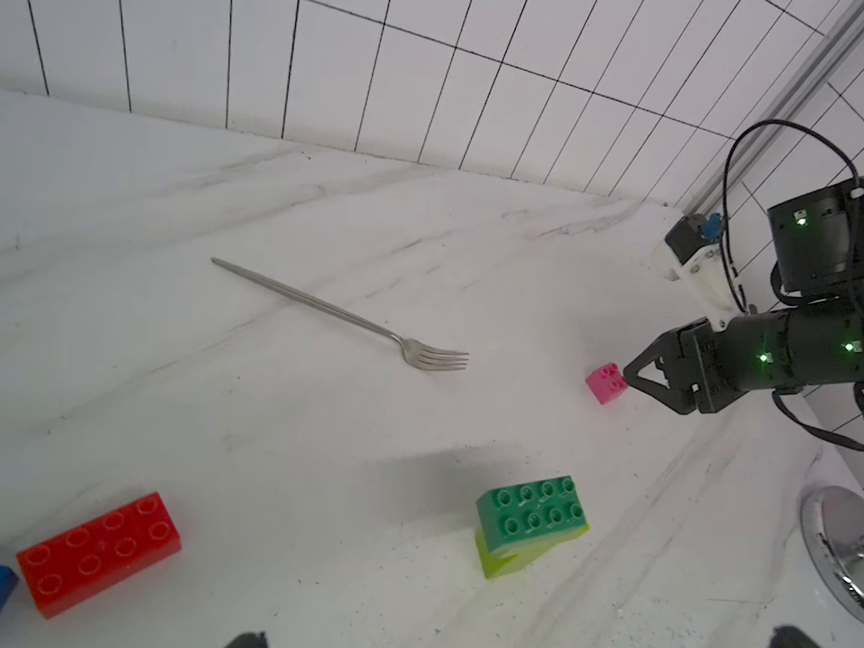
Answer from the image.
What is the longest dimension of the dark green lego brick near (529, 512)? Answer in metres. Answer in JSON.
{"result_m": 0.07}
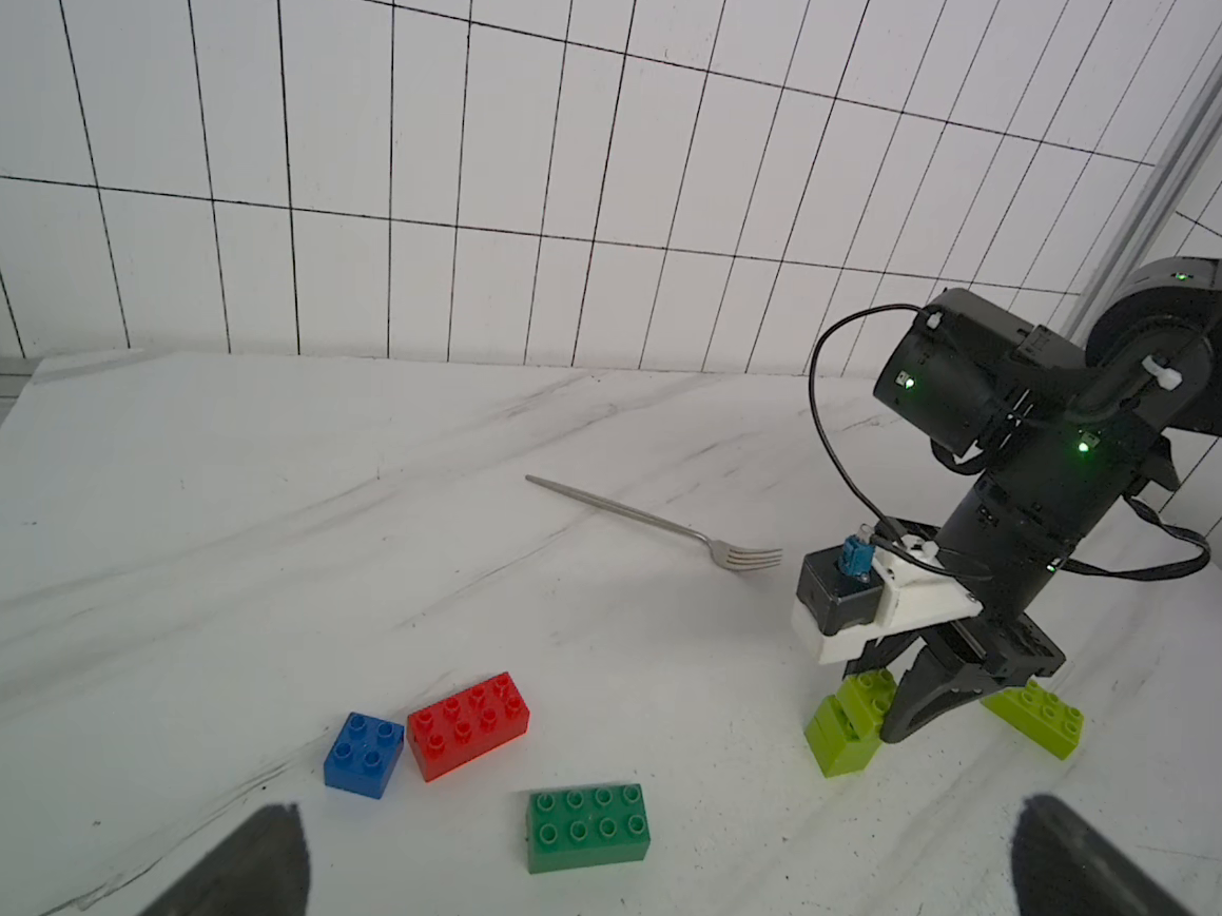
What is the longest dimension of the dark green brick near (589, 824)? Answer in metres. Answer in JSON.
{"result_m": 0.06}
